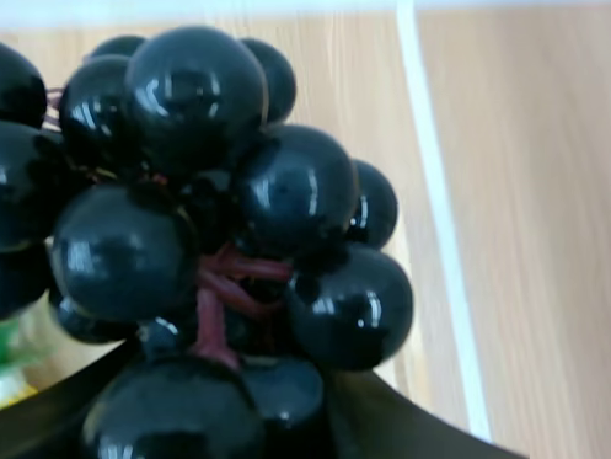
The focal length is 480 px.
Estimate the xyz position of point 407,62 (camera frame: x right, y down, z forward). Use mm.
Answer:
(73, -119, 336)

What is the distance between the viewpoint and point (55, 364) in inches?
10.79

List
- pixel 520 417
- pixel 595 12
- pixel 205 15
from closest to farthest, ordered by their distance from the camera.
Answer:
pixel 520 417 < pixel 205 15 < pixel 595 12

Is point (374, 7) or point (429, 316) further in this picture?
point (374, 7)

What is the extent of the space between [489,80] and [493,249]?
12.2 centimetres

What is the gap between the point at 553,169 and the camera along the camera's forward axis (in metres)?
0.333

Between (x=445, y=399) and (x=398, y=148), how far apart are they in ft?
0.539

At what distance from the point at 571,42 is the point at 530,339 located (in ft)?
0.722

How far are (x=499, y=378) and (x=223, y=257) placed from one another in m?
0.273

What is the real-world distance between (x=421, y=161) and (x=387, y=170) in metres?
0.024

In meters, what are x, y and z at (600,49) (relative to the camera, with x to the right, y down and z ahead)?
(0.221, -0.135, 0.352)

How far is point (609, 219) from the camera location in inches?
13.01

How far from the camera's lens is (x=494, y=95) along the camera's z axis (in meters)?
0.338

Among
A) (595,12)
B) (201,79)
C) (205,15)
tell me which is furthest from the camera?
(595,12)

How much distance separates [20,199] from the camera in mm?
75

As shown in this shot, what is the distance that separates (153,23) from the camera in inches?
12.72

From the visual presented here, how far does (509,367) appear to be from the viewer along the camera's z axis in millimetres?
308

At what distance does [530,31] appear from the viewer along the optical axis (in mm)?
349

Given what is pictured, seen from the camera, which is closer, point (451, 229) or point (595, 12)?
point (451, 229)

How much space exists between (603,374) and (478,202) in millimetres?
136

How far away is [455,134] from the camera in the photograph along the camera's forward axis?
0.330 metres

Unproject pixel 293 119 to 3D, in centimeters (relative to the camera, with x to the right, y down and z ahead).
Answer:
(-0.8, -7.4, 32.1)

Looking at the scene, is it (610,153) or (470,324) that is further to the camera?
(610,153)
